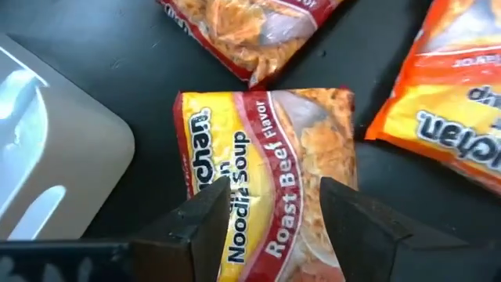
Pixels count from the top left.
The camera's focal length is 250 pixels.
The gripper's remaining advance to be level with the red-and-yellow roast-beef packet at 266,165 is 0.023 m.
